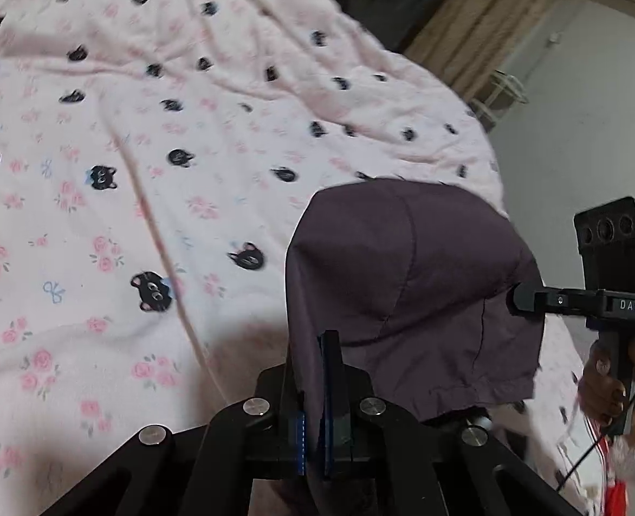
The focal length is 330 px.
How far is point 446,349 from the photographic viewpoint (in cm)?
17.4

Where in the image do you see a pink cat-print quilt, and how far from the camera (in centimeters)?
[89, 134], 25.5 centimeters

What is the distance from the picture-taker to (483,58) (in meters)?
1.514

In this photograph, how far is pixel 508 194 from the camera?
159.8cm

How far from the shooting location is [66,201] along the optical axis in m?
0.198

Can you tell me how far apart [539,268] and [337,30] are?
4.609 feet

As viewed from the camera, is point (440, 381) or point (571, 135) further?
point (571, 135)

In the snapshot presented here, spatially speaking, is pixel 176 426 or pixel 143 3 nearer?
pixel 176 426

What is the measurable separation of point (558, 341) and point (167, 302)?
2.221 feet

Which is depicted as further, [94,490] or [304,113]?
[304,113]

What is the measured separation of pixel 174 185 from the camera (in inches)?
10.68

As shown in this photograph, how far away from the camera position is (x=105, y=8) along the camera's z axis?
0.312 m

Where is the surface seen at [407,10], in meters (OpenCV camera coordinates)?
(0.524, -1.412, 1.469)

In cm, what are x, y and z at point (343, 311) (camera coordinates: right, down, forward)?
(1.0, 2.1, 12.9)

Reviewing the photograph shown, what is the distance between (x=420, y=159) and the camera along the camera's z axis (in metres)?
0.627

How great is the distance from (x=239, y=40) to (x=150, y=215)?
1.311ft

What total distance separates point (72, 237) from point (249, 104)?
14.10 inches

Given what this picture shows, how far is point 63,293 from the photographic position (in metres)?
0.159

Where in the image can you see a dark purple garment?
(409, 281)
